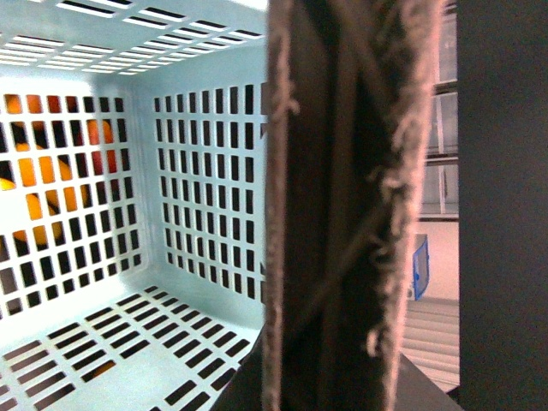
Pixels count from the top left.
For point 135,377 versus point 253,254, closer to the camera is point 135,377.
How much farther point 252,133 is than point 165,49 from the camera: 4 cm.
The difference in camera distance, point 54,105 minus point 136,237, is -8 cm.
